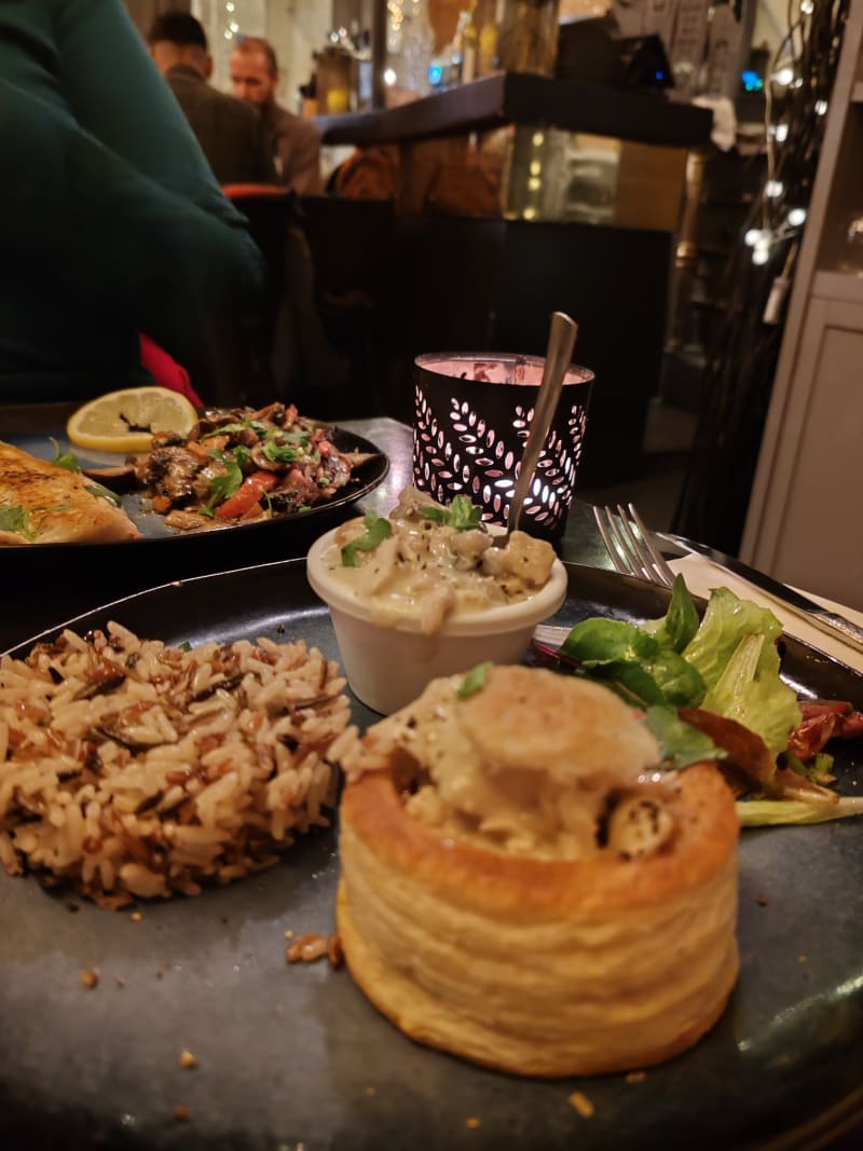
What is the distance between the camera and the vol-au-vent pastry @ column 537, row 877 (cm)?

25.7

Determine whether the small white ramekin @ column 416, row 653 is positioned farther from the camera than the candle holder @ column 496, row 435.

No

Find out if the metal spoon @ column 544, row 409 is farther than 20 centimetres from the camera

Yes

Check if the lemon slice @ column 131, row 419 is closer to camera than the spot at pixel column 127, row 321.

Yes

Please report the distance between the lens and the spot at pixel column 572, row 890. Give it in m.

0.256

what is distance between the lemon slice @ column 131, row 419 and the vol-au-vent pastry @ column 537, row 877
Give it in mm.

434

